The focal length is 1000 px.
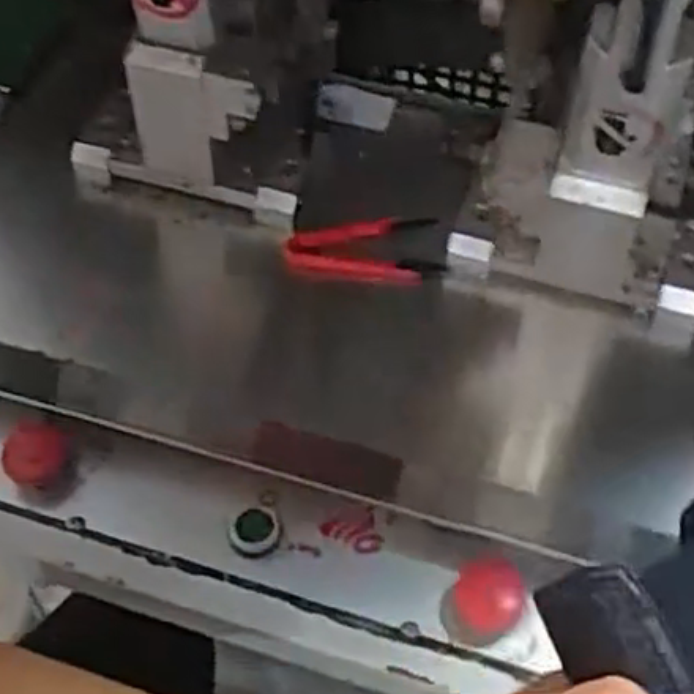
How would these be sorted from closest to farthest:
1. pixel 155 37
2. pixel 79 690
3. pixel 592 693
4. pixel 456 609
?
pixel 592 693
pixel 79 690
pixel 456 609
pixel 155 37

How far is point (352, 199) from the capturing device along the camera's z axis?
76.2 centimetres

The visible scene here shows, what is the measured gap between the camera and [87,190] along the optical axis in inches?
30.30

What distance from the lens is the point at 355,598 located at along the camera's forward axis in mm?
598

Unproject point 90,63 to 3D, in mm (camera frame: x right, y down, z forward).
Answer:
(-201, -223, 769)

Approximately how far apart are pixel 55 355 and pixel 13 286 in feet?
0.24

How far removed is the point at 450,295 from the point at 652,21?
296 mm

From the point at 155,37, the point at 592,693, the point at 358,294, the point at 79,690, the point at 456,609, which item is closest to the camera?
the point at 592,693

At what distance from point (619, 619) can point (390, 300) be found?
1.351 feet

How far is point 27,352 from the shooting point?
685mm

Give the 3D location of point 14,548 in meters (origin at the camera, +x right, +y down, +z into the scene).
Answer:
(-0.197, 0.118, 0.610)

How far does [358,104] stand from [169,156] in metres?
0.18

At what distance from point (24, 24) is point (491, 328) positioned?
43.2cm

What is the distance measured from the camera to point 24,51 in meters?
0.79

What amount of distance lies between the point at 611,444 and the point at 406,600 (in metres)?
0.24

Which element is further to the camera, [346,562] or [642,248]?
[642,248]

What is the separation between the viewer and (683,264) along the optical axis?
700 mm

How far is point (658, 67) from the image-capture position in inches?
19.20

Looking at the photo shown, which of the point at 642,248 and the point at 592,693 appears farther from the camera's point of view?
the point at 642,248

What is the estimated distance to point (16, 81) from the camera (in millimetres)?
815

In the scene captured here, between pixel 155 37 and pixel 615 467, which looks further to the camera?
pixel 615 467

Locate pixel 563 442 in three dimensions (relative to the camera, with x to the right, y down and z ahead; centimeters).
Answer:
(16.5, 7.1, 76.3)

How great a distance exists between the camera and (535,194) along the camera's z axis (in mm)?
622
